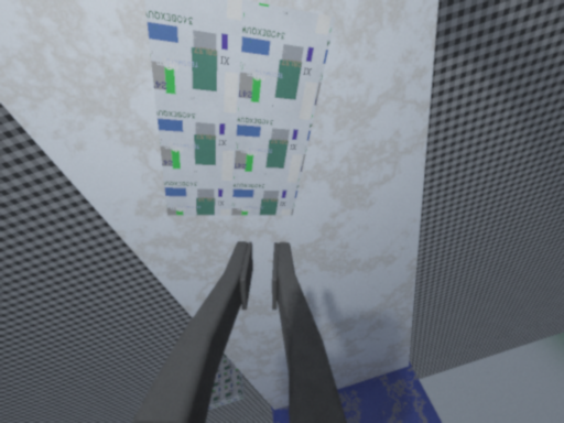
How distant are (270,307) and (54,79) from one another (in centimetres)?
55.9

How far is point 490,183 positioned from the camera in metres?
1.86

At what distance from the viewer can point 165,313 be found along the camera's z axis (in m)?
2.01

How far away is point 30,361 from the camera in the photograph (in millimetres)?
2042

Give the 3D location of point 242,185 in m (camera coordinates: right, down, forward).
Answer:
(-0.062, -0.041, 0.451)

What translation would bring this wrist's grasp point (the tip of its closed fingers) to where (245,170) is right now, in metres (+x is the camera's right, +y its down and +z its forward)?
(-0.046, -0.088, 0.277)

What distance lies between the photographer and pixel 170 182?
16.64 inches

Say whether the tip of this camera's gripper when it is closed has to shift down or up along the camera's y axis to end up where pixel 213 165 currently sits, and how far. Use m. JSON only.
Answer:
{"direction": "up", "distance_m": 0.093}

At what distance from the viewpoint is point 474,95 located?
1447 millimetres

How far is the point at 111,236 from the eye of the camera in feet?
5.03

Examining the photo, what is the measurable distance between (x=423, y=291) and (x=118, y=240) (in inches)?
95.49

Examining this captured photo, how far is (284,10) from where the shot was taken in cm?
32.2

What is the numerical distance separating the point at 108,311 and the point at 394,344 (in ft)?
5.95

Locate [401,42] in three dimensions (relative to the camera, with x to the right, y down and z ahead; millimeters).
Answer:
(155, -219, 368)

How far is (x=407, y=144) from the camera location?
46.5 cm

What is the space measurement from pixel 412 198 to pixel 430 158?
1.28m

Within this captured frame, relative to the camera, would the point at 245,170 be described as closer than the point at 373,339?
Yes

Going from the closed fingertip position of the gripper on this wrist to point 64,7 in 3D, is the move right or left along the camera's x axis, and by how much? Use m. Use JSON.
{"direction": "left", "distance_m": 0.209}

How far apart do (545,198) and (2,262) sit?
11.383 feet

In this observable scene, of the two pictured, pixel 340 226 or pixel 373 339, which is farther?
pixel 373 339

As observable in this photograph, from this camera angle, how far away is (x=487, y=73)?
1.39 meters

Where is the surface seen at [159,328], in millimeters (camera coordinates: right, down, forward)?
(-911, 871, 2103)

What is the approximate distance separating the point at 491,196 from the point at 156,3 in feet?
7.45

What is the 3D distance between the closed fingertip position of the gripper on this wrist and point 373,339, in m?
0.86

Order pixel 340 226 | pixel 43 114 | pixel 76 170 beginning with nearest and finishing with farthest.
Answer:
1. pixel 43 114
2. pixel 76 170
3. pixel 340 226

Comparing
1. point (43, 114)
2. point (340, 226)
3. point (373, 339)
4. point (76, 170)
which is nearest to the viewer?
point (43, 114)
